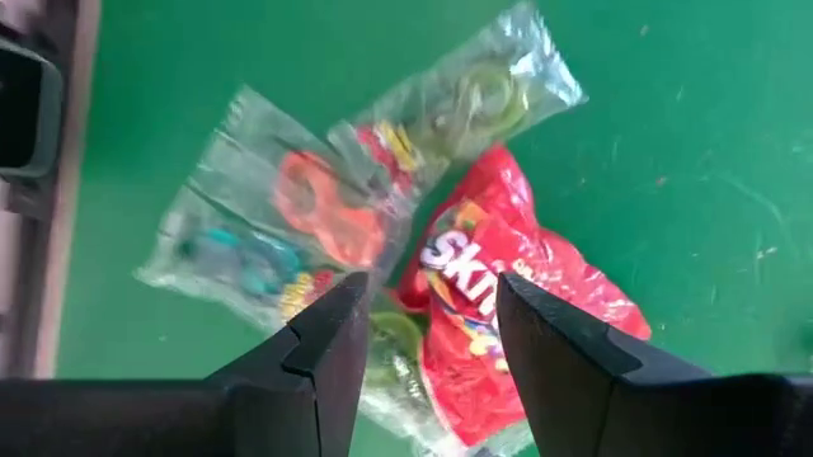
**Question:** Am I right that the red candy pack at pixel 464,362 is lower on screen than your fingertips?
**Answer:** Yes.

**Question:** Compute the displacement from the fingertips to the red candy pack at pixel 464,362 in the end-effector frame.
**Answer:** You'd move 0.7 centimeters right, 2.7 centimeters down and 0.7 centimeters forward.

